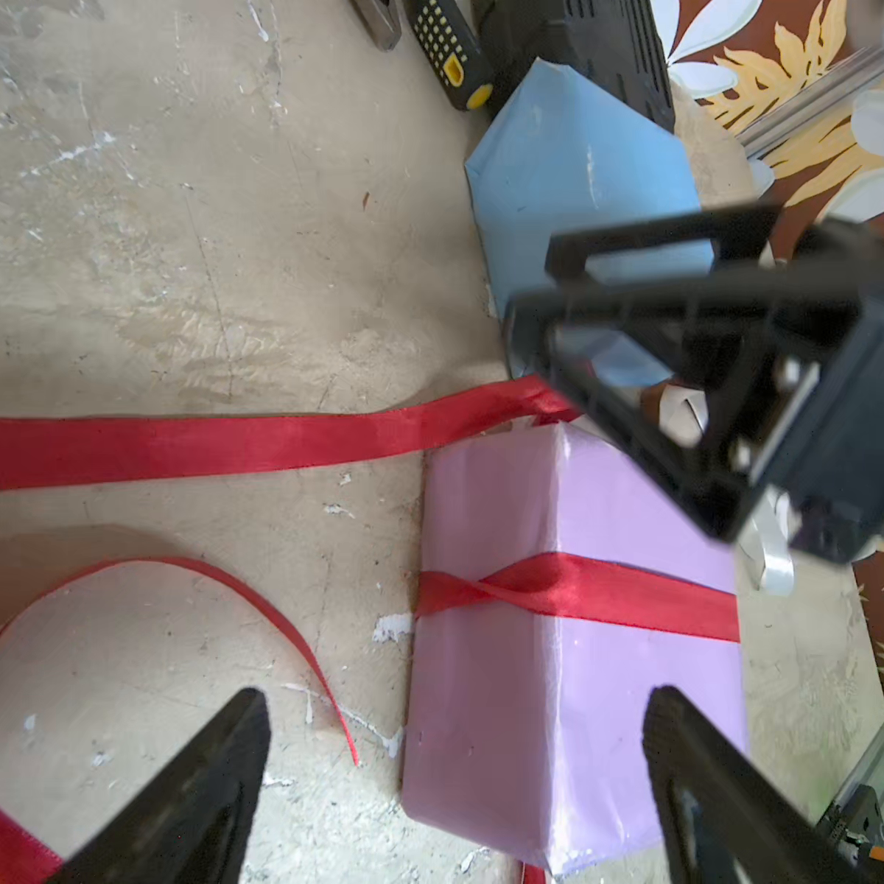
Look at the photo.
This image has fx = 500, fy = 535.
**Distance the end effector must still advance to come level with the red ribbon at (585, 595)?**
about 6.3 cm

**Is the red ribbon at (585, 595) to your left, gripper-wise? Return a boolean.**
false

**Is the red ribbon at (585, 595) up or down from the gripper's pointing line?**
down

